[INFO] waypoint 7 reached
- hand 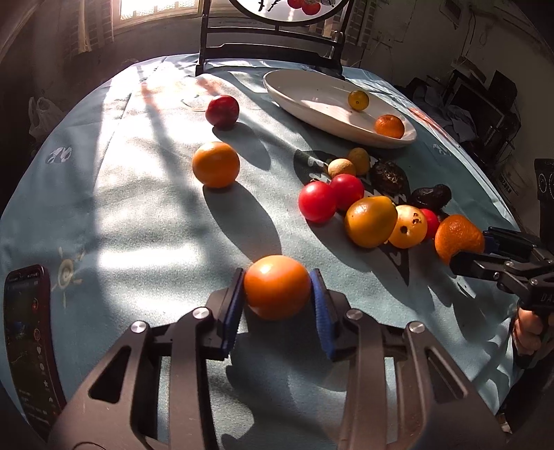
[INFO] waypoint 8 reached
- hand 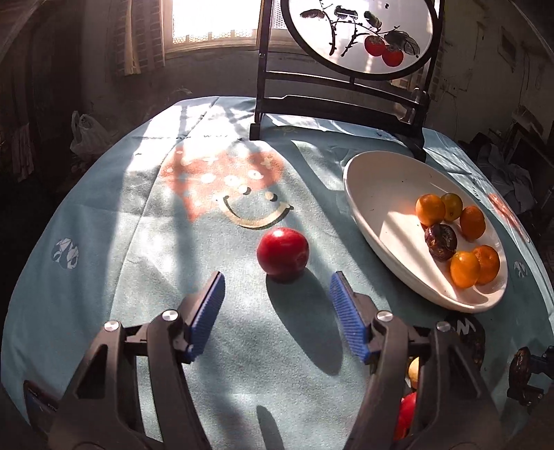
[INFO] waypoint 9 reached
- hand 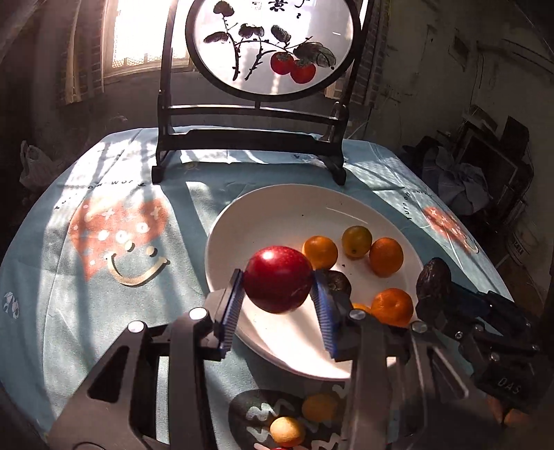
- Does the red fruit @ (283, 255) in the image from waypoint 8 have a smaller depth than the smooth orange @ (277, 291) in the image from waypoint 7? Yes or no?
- no
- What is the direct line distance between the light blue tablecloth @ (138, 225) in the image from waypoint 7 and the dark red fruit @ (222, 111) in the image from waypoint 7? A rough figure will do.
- 0.15 m
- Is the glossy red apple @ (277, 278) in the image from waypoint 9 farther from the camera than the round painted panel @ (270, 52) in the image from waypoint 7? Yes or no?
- no
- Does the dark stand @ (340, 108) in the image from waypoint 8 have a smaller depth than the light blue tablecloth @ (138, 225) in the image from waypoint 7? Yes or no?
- no
